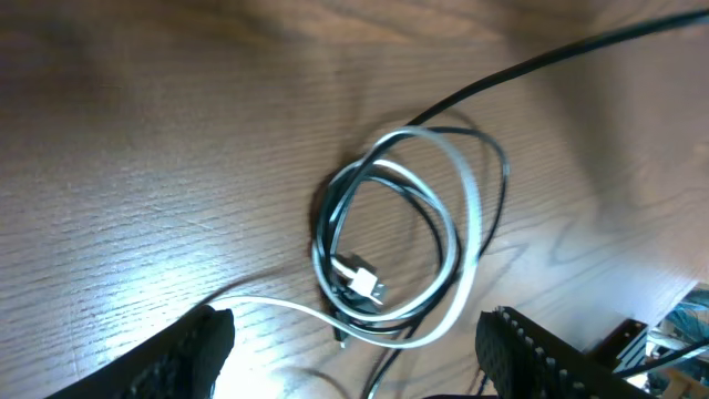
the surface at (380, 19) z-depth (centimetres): 21.5
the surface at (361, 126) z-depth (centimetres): 21.9
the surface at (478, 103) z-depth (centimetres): 27.4
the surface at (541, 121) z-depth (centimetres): 32.3
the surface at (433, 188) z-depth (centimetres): 26.1
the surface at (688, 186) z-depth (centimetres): 58.6
